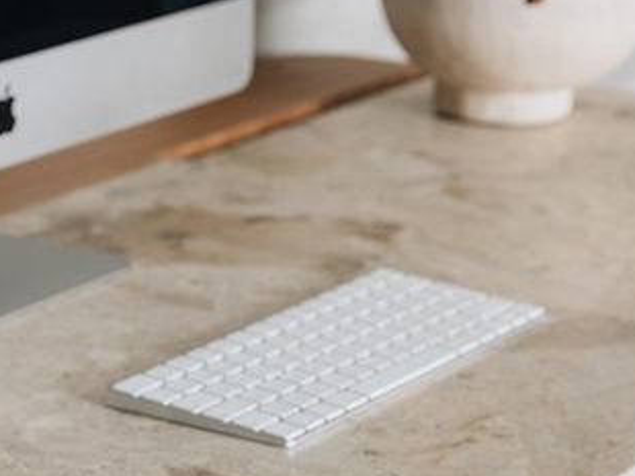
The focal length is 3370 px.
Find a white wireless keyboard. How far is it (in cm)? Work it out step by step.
Location: (322, 355)
Endpoints: (113, 405), (539, 306)
Span in pixels = √((539 - 113)² + (405 - 306)²) = 437 px
Physical span ≈ 24.0 cm
Depth = focal length · physical span / span in pixels = 3370 · 24.0 / 437 = 185.1 cm
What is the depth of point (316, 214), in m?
2.130
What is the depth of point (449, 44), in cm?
230.9
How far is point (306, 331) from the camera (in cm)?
188.4
